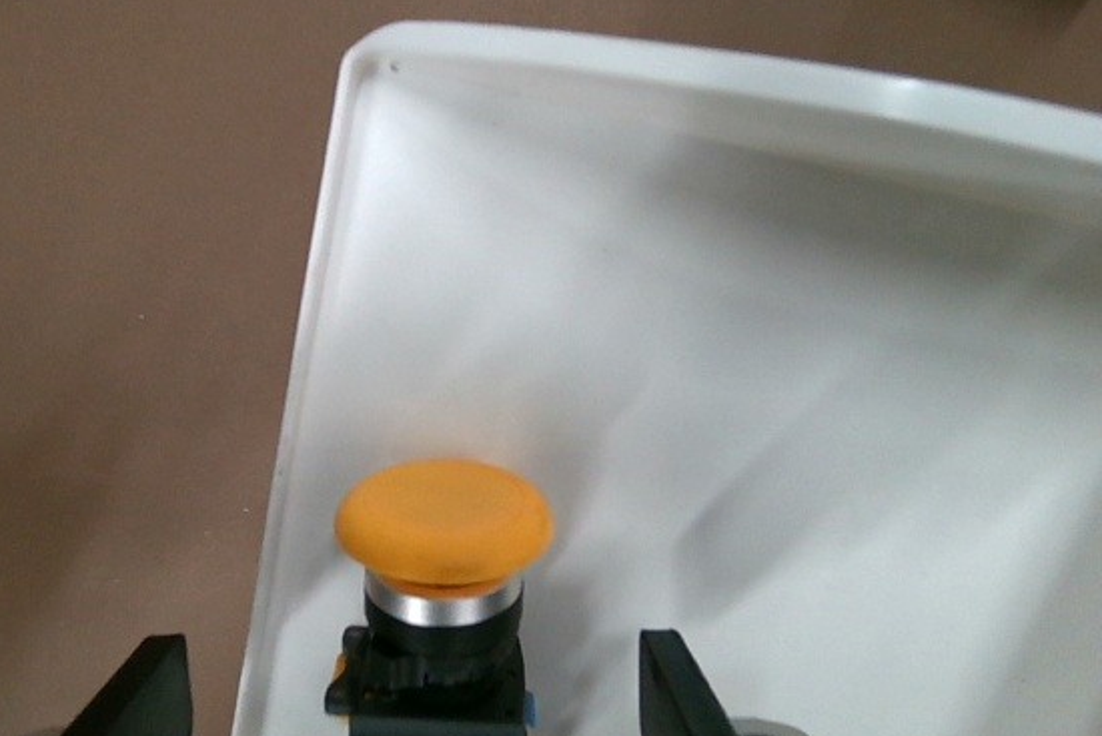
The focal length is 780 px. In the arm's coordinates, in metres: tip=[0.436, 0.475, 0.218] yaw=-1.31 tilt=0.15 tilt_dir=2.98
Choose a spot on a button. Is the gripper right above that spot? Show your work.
Button: pixel (443, 586)
Where the gripper would land: (414, 646)
Offset right in the picture ≈ 0.007 m
Offset up in the picture ≈ 0.018 m
Picture right, in the arm's axes = (cos(yaw), sin(yaw)) = (cos(-1.31), sin(-1.31)) = (0.258, -0.966)
Picture up, in the arm's axes = (-sin(yaw), cos(yaw)) = (0.966, 0.258)
Move = offset right × picture right + offset up × picture up = 0.007 × (0.258, -0.966) + 0.018 × (0.966, 0.258) = (0.019, -0.002) m
Target = tip + move = (0.436, 0.475) + (0.019, -0.002) = (0.455, 0.473) m
Distance to move = √(0.019² + (-0.002)²) = 0.019 m
Lined up (within 0.02 m)? 0.019 < 0.02, so yes
